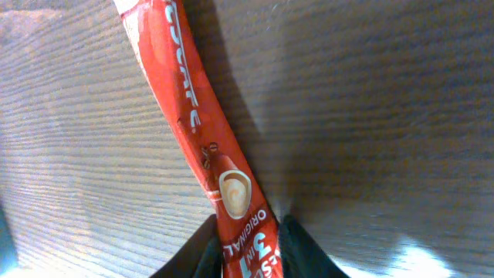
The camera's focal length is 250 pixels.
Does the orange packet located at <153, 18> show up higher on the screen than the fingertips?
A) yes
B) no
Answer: A)
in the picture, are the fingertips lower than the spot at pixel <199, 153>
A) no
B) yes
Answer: B)
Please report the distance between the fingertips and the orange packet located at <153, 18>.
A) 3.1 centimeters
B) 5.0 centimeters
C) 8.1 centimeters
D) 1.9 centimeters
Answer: C)
